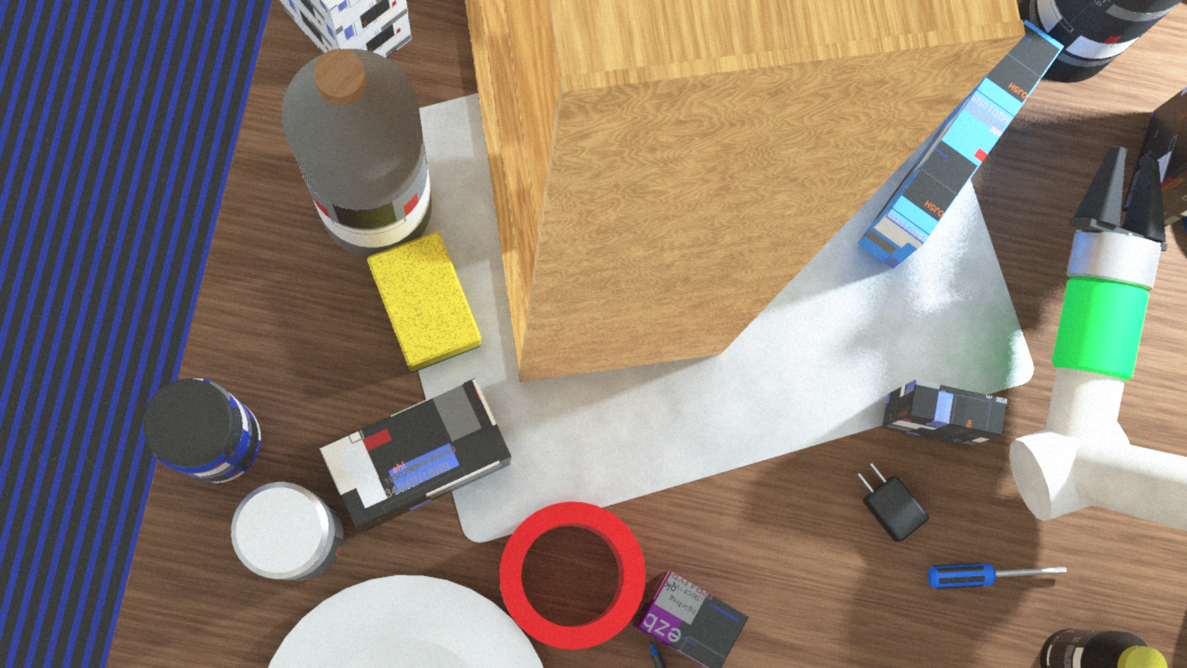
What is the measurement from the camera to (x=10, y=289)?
2.128m

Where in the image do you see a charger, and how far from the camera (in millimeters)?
(894, 507), 1193 millimeters

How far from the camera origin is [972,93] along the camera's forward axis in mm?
1192

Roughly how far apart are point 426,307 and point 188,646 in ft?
1.015

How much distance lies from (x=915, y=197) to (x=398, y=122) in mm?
410

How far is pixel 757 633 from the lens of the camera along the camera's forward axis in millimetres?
1190

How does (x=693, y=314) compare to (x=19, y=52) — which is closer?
(x=693, y=314)

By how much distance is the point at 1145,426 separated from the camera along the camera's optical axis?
1238 millimetres

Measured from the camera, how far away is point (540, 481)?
1197mm

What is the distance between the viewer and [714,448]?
1.211 meters

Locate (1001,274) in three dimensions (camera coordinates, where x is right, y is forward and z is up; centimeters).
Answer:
(33.0, 125.1, 4.8)

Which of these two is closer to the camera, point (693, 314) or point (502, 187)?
point (693, 314)

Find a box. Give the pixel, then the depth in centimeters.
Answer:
(690,621), 113.4 centimeters

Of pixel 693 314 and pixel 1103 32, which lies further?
pixel 1103 32

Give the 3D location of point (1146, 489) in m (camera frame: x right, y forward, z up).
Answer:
(0.378, 1.058, -0.106)

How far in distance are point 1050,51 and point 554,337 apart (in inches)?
18.43

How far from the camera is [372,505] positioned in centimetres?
111.0

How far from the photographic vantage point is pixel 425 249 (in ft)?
3.891

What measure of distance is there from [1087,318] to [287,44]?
655 mm
